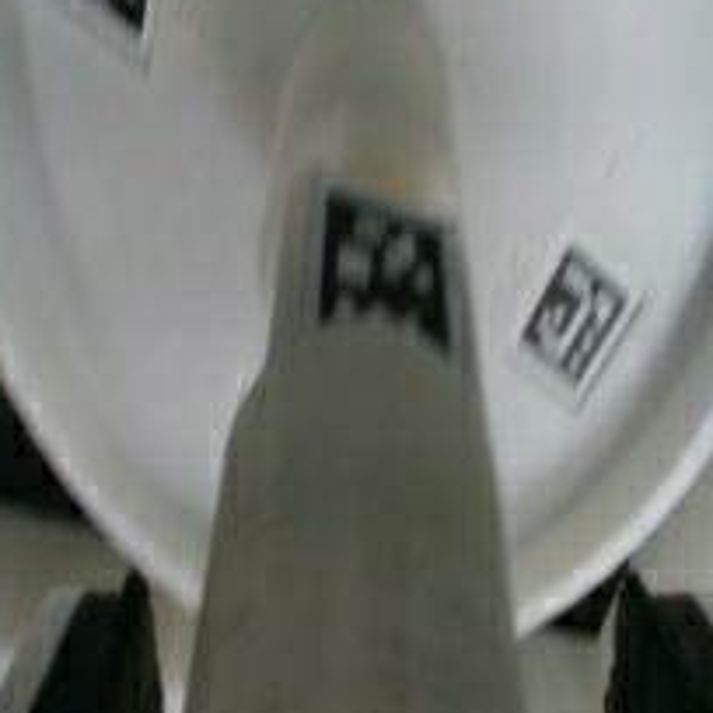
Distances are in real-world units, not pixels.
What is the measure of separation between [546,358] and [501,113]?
0.152ft

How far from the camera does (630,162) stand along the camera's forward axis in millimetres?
131

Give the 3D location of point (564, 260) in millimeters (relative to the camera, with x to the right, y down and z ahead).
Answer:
(54, -14, 143)

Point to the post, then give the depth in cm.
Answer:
(372, 410), 6.8 cm

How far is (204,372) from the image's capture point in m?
0.163

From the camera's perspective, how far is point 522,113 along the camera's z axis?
0.419 feet

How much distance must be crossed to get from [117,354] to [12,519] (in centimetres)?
6.4

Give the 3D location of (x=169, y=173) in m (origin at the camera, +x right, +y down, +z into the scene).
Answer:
(-0.047, -0.026, 0.138)

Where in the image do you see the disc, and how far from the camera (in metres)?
[169, 270], 0.150 metres

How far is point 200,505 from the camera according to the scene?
184 millimetres

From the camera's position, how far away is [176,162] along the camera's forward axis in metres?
0.137

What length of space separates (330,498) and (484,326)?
0.319ft

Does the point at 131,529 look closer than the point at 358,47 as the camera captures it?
No

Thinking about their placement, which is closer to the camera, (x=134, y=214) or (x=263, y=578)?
(x=263, y=578)

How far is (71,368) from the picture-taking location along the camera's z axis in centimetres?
16.2

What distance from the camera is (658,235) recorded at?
0.138m

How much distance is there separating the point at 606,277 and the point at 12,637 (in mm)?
189

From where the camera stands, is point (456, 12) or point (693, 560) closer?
point (456, 12)

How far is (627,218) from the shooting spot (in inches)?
5.39
